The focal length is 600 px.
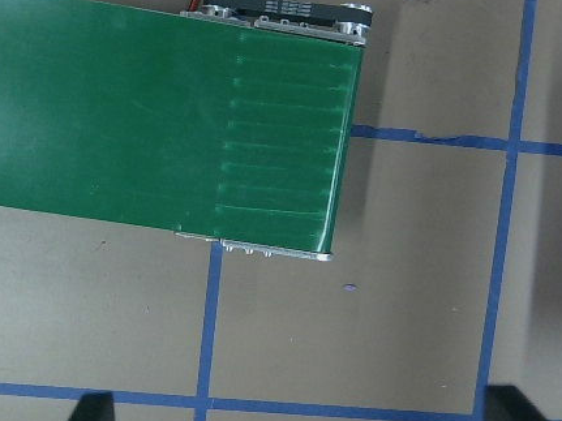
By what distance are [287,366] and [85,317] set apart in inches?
6.85

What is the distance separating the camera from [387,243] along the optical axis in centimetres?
51.3

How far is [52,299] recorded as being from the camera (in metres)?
0.49

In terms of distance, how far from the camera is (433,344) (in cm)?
53.1

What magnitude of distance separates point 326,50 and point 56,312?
0.991 ft

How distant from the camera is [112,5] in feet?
1.31

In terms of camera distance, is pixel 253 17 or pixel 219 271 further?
pixel 219 271

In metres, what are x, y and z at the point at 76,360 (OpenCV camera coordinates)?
(-0.170, 0.125, 0.502)

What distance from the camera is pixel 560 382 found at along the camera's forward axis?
54.8 cm

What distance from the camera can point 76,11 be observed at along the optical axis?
0.40m

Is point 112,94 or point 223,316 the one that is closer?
point 112,94

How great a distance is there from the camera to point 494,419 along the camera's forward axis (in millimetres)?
143

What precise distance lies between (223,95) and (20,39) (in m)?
0.14

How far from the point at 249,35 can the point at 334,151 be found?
0.331 feet

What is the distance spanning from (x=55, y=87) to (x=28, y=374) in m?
0.25

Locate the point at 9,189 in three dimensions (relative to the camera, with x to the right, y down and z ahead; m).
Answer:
(-0.188, -0.014, 0.410)

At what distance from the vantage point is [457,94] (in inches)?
19.72

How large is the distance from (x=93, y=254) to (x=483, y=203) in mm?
328

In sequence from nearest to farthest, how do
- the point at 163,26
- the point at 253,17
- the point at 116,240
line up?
1. the point at 163,26
2. the point at 253,17
3. the point at 116,240

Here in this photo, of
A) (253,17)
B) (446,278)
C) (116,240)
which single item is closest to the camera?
(253,17)

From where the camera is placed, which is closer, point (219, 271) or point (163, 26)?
point (163, 26)

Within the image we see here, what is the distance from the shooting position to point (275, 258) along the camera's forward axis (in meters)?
0.51

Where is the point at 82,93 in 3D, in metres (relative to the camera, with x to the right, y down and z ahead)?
(-0.137, -0.081, 0.407)
